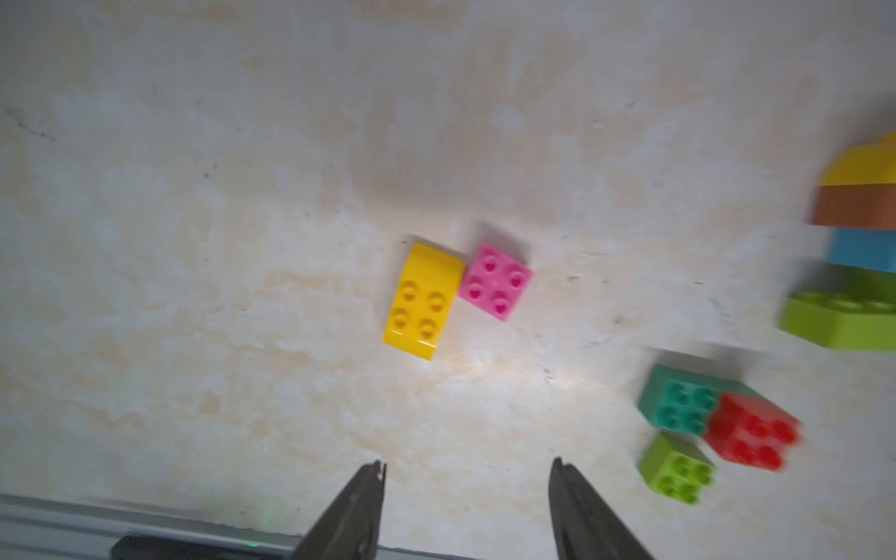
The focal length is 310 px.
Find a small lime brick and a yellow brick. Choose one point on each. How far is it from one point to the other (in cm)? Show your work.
Small lime brick: pixel (676, 469), depth ≈ 19.9 cm
Yellow brick: pixel (430, 281), depth ≈ 17.5 cm
Gap across the image ≈ 19.0 cm
Depth gap = 19.9 - 17.5 = 2.4 cm
Distance = √(gap across the image² + depth gap²) = √(19.0² + 2.4²) = 19.2 cm
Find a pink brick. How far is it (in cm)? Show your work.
Pixel: (496, 281)
Edges: (468, 267), (519, 297)
Span in the image = √((519 - 468)² + (297 - 267)²) = 59 px
Actual span ≈ 3.3 cm
Depth = focal length × actual span / span in the image = 310 × 3.3 / 59 = 17.3 cm
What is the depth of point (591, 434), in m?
0.22
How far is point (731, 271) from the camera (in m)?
0.18
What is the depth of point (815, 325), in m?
0.17
